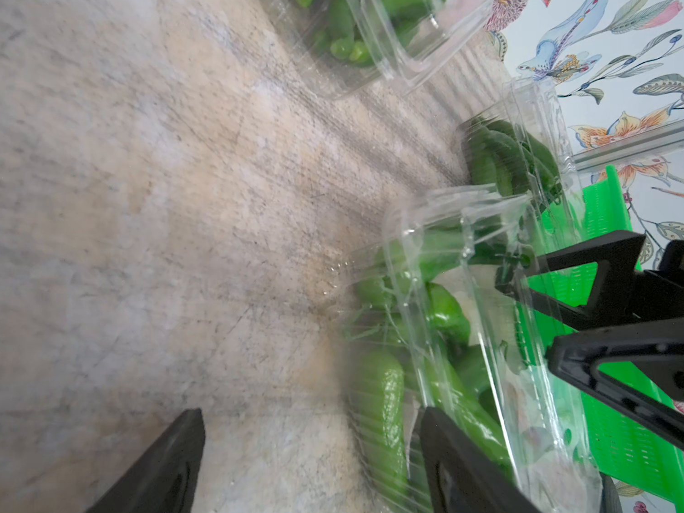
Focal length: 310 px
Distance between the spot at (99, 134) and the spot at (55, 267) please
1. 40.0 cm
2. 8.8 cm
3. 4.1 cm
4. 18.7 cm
3
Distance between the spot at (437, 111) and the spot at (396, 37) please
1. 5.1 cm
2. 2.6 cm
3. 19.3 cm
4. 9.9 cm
3
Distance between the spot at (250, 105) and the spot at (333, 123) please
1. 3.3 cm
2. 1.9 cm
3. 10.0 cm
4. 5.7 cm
4
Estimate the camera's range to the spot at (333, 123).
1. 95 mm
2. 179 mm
2
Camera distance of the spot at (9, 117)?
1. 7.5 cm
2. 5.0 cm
1
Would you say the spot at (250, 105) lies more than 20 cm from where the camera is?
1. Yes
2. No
2
